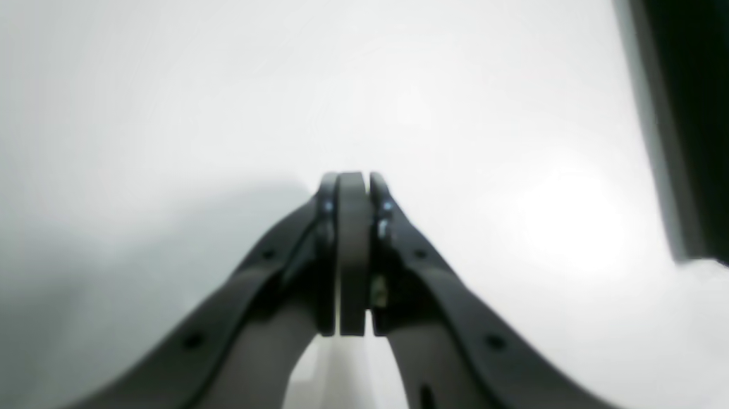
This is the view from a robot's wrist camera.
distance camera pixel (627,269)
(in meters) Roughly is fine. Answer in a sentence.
The camera is 0.16 meters from pixel (627,269).
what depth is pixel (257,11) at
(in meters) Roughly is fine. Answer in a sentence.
It's 0.15 meters away.
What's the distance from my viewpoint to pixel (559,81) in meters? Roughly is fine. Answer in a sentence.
Its depth is about 0.15 meters.
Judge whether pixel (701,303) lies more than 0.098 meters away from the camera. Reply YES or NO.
YES
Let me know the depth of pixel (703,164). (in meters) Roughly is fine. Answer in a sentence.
The depth is 0.16 meters.
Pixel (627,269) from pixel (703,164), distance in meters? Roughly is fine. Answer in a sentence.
The distance is about 0.05 meters.
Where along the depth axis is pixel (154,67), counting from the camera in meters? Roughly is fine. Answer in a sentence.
The camera is 0.14 meters from pixel (154,67).
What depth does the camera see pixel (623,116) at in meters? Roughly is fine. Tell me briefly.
About 0.16 meters from the camera.
